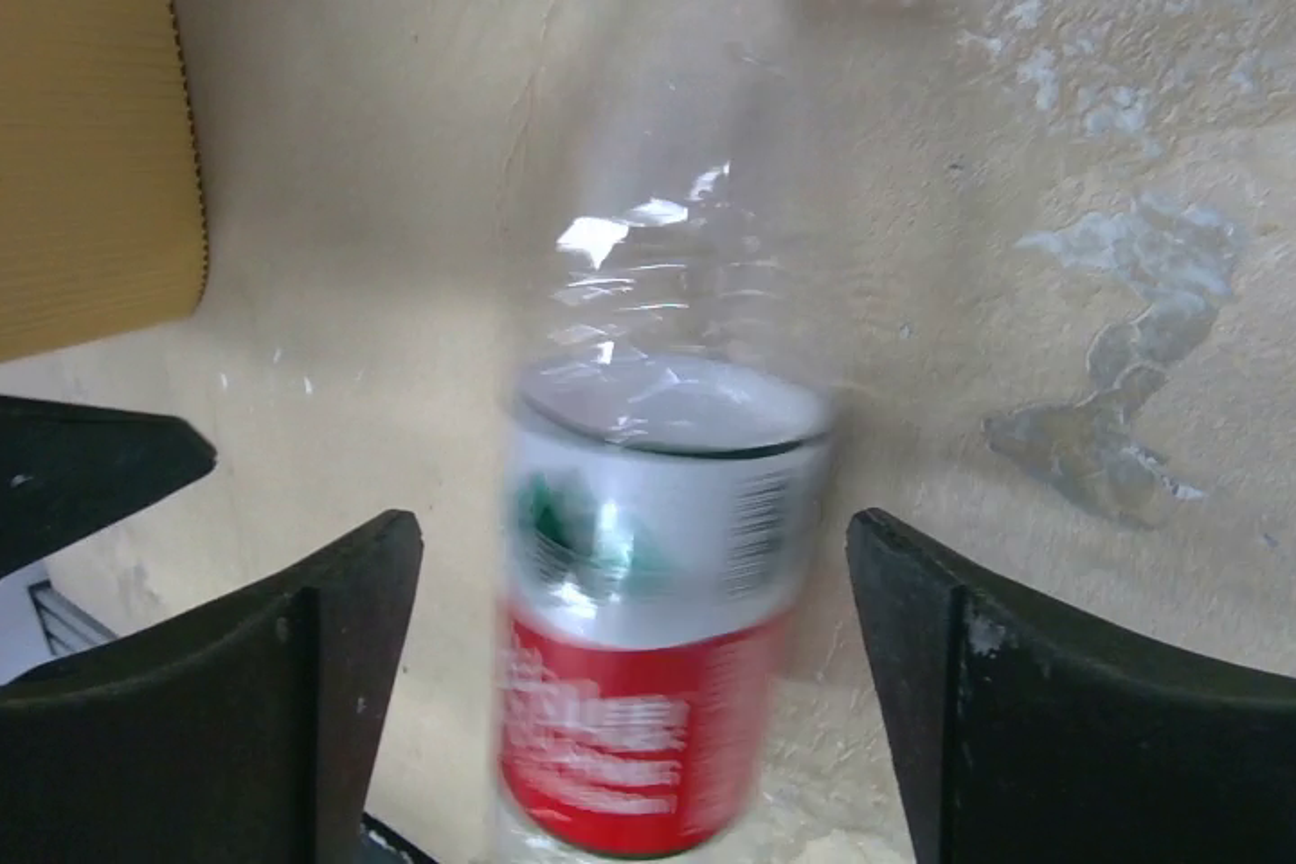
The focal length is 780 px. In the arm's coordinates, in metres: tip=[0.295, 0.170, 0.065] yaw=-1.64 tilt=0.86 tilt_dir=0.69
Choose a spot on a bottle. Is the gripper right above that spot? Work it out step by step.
Bottle: at (607, 737)
Going straight down, the gripper lands at: (769, 454)
Offset right in the picture ≈ 0.001 m
Offset up in the picture ≈ -0.042 m
Picture right, in the arm's axes = (cos(yaw), sin(yaw)) = (cos(-1.64), sin(-1.64)) = (-0.069, -0.998)
Picture up, in the arm's axes = (-sin(yaw), cos(yaw)) = (0.998, -0.069)
Move = offset right · picture right + offset up · picture up = 0.001 · (-0.069, -0.998) + (-0.042) · (0.998, -0.069) = (-0.042, 0.002) m
New position = tip + move = (0.295, 0.170) + (-0.042, 0.002) = (0.253, 0.172) m
Distance to move = √((-0.042)² + 0.002²) = 0.042 m
Lined up (within 0.02 m)? 0.042 ≥ 0.02, so no
